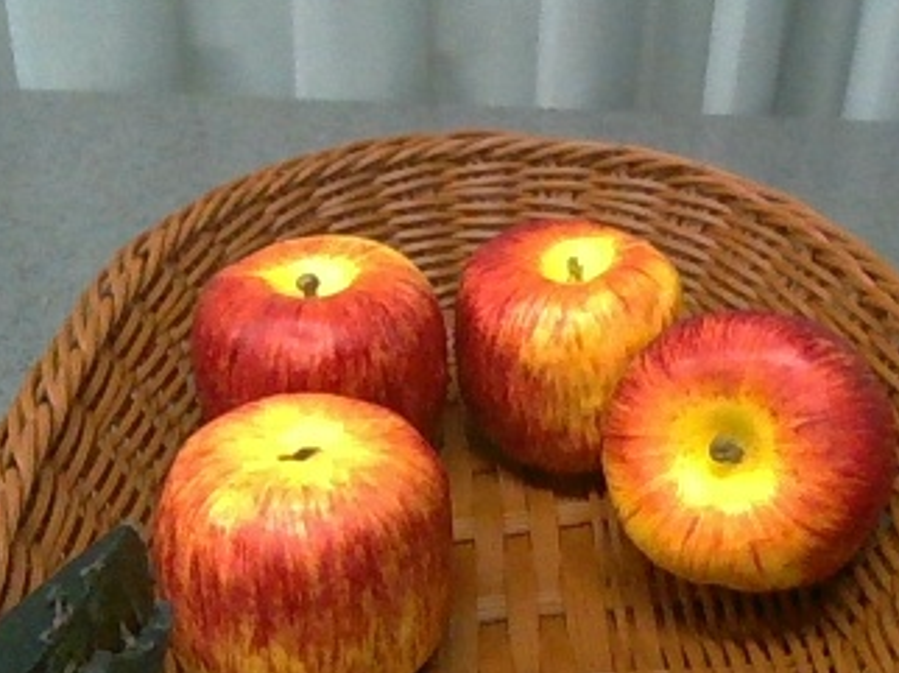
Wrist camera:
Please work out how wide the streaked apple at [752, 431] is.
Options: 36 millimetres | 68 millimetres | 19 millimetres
68 millimetres

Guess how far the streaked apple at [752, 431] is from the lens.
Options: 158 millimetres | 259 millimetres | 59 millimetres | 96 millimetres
259 millimetres

